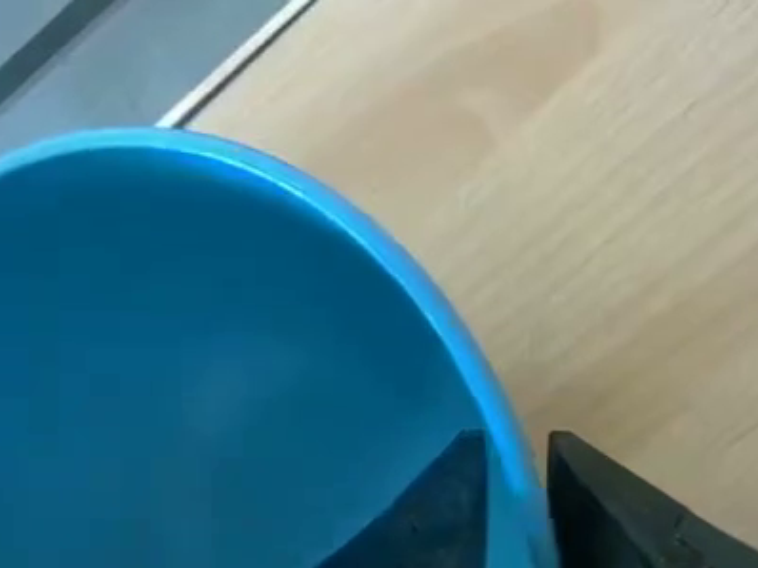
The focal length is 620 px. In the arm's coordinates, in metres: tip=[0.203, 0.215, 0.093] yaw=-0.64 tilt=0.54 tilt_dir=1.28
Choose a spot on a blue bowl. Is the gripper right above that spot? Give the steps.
Blue bowl: at (170, 370)
Where the gripper would land: (540, 453)
Error right in the image: about -0.085 m
Error up in the image: about 0.020 m
Image right, in the arm's axes = (cos(yaw), sin(yaw)) = (cos(-0.64), sin(-0.64)) = (0.802, -0.597)
Image up, in the arm's axes = (-sin(yaw), cos(yaw)) = (0.597, 0.802)
Move = error right * image right + error up * image up = -0.085 * (0.802, -0.597) + 0.020 * (0.597, 0.802) = (-0.056, 0.067) m
Goal = tip + move = (0.203, 0.215) + (-0.056, 0.067) = (0.147, 0.282) m
Distance to move = sqrt((-0.056)^2 + 0.067^2) = 0.087 m
Lined up (within 0.02 m)? 0.087 >= 0.02, so no
